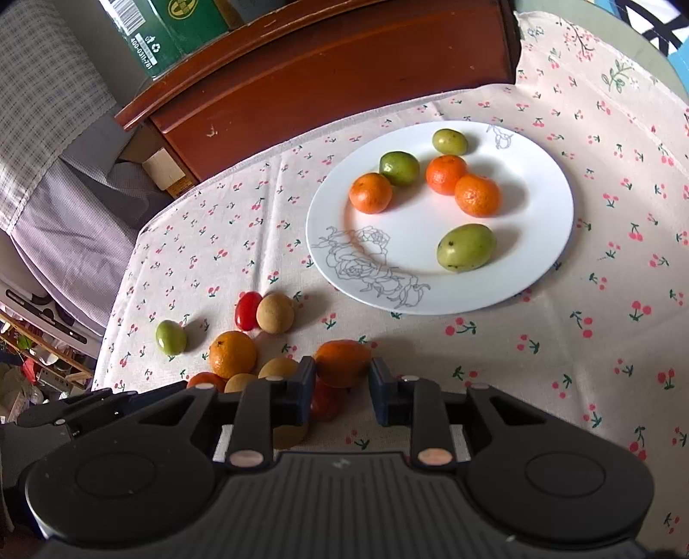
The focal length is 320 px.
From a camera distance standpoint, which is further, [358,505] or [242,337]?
[242,337]

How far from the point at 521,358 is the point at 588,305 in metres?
0.06

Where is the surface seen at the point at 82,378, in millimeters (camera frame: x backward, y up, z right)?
(-745, -288, -824)

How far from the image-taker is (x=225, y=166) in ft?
1.24

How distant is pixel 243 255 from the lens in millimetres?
286

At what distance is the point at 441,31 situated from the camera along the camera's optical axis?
24.9 cm

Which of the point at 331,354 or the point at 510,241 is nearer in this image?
the point at 331,354

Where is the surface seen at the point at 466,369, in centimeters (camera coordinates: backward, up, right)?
(-15.9, -4.4, 6.8)

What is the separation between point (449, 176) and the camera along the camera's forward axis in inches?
8.31

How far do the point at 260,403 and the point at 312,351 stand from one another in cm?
12.4

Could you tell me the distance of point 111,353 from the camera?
11.34 inches

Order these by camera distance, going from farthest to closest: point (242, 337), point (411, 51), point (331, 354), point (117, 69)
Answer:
point (117, 69) > point (411, 51) > point (242, 337) > point (331, 354)

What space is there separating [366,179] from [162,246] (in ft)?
0.94

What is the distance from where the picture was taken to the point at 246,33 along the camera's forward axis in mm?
230

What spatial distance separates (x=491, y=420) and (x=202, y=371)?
22.0 centimetres

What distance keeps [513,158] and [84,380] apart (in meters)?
1.18

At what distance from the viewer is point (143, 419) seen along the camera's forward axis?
65 millimetres

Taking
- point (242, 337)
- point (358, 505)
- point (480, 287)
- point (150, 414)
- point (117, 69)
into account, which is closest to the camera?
point (358, 505)

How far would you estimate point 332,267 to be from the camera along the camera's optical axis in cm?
21.7

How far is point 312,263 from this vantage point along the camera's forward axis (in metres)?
0.25

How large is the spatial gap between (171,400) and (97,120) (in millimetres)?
655

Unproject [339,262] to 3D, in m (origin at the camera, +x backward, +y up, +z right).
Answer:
(-0.219, 0.017, -0.001)

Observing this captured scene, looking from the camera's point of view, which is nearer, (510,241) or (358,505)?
(358,505)
